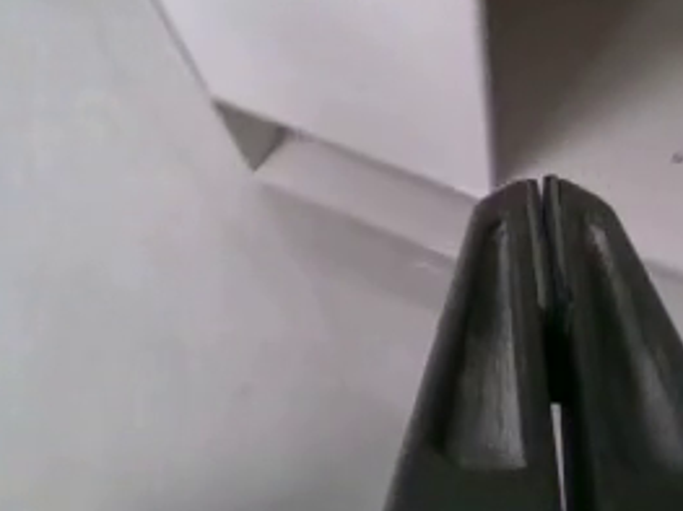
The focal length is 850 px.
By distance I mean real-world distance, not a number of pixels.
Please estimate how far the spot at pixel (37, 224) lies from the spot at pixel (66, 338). 14.4 centimeters.
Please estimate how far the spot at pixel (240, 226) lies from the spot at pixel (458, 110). 38.4 centimeters.
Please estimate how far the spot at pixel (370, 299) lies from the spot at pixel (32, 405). 35.4 centimeters.
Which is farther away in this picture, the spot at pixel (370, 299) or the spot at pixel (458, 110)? The spot at pixel (370, 299).
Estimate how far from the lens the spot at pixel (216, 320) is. 90.5 centimeters.
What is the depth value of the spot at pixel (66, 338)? 93.5 centimeters.
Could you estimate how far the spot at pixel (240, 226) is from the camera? 94.0 centimeters.
